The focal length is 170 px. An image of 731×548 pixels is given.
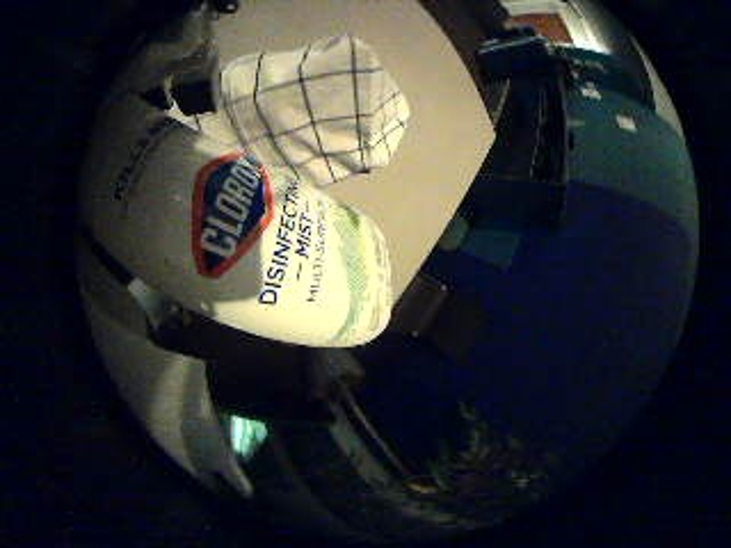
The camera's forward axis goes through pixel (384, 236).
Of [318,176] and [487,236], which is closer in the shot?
[318,176]

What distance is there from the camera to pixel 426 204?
1.433 feet

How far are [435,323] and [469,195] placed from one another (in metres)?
1.067

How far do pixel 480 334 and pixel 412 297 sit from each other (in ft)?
2.019

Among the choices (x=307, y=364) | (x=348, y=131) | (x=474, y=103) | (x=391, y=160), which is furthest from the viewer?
(x=307, y=364)

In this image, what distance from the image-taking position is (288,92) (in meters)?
0.132

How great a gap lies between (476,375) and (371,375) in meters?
1.211

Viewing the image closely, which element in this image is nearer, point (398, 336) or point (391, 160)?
point (391, 160)

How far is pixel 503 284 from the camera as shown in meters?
1.083

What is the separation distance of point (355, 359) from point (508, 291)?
140.8 cm

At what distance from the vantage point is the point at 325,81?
138 mm

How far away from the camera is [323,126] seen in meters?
0.189

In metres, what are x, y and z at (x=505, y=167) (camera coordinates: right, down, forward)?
(0.972, -0.504, 1.162)

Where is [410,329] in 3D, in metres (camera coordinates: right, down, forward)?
(0.173, 0.710, 1.110)

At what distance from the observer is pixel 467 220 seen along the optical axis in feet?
4.986

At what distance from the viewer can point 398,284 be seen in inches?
17.78

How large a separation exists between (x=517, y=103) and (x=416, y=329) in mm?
2492

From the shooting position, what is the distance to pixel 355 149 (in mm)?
238

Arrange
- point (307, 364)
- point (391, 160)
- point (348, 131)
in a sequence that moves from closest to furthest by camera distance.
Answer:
point (348, 131)
point (391, 160)
point (307, 364)

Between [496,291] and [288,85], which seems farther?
[496,291]

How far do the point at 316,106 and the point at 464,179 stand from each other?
1.591 feet

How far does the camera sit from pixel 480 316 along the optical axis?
1058 millimetres

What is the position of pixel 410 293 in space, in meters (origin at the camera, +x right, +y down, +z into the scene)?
(0.147, 0.381, 0.996)
